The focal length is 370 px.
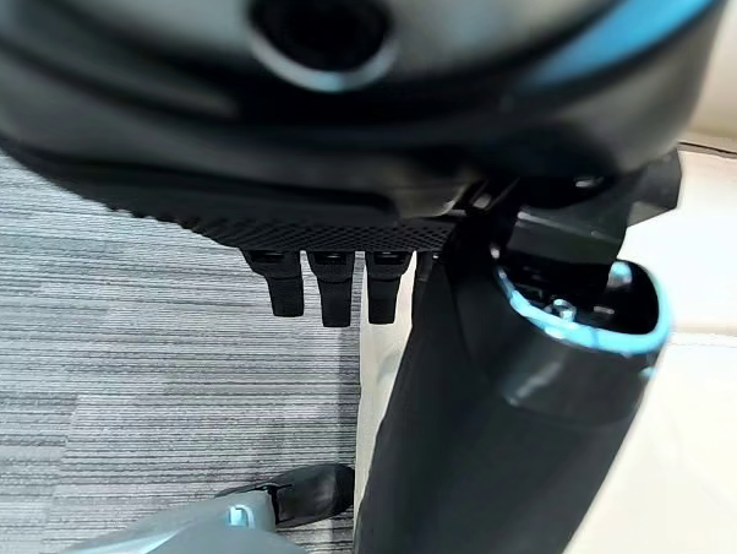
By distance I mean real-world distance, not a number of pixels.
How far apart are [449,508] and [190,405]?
2.099ft

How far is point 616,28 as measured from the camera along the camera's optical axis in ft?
0.13

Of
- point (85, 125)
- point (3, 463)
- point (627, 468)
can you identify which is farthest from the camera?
point (3, 463)

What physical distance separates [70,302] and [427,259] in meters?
0.76

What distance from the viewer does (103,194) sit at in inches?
2.40

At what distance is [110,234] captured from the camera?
0.70 metres

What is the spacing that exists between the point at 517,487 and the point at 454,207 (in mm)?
50

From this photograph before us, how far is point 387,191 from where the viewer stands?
61 millimetres

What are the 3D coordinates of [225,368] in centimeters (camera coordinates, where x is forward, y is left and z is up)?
(62.7, 23.6, -15.2)

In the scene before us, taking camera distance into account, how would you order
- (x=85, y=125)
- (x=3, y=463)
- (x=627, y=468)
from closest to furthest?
(x=85, y=125) → (x=627, y=468) → (x=3, y=463)

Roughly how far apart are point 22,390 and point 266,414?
37.9 cm

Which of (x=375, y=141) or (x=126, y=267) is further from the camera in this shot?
(x=126, y=267)

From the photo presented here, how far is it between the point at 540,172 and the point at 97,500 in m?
0.74

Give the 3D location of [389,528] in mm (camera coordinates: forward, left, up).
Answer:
(78, -5, -54)

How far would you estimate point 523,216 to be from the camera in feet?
0.18

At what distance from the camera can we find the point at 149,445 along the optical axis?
58.4 cm

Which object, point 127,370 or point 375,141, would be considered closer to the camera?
point 375,141

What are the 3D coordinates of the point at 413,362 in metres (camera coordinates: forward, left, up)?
(0.070, -0.009, -0.016)

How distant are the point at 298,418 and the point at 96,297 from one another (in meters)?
0.40

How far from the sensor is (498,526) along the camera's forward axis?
6.3 centimetres

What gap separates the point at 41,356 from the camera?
0.62 m

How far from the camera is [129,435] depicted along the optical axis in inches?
23.11
